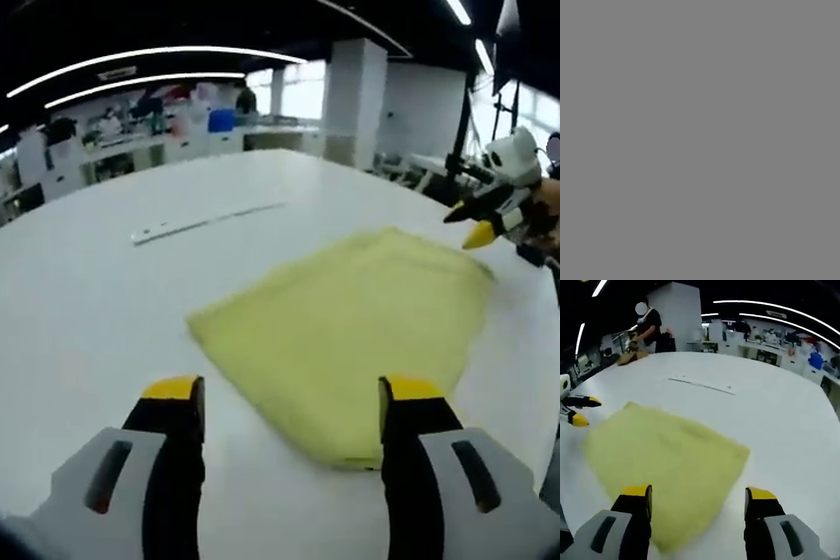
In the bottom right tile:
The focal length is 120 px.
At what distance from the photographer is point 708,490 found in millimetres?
152

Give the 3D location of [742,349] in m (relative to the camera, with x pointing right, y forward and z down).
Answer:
(0.824, 2.031, -1.396)

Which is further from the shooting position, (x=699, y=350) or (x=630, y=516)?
(x=699, y=350)

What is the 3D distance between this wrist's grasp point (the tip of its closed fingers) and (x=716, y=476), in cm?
5.2

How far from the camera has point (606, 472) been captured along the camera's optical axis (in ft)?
0.562

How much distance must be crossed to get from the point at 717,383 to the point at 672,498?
38.3cm

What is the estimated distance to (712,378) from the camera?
18.21 inches

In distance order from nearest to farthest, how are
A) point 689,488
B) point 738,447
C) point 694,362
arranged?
point 689,488
point 738,447
point 694,362

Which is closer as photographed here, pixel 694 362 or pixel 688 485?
pixel 688 485

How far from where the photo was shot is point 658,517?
0.122 m

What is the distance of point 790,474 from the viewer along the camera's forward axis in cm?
16.0

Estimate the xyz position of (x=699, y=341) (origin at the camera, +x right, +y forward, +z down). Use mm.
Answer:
(7, 2192, -1631)

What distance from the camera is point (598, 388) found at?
0.588 metres

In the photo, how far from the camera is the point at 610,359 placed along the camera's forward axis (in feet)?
6.963

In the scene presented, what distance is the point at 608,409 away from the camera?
0.352 m

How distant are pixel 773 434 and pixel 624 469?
0.305 metres

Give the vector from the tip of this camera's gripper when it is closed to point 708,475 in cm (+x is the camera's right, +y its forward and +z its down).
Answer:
(0.5, 4.7, 1.5)

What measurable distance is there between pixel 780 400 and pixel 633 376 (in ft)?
2.334

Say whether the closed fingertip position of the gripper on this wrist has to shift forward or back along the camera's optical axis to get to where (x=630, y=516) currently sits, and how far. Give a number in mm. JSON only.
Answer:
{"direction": "back", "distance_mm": 73}

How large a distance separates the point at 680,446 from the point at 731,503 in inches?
5.06

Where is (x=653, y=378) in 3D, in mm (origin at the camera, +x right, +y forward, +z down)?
(-212, 524, -197)

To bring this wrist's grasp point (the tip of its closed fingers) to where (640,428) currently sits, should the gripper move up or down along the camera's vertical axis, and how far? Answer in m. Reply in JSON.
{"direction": "up", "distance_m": 0.050}

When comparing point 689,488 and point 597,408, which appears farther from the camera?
point 597,408

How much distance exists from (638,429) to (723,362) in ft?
2.059

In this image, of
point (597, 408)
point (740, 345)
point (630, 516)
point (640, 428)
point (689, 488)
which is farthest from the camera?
point (740, 345)

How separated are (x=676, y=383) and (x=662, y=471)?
347 mm

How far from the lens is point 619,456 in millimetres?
202
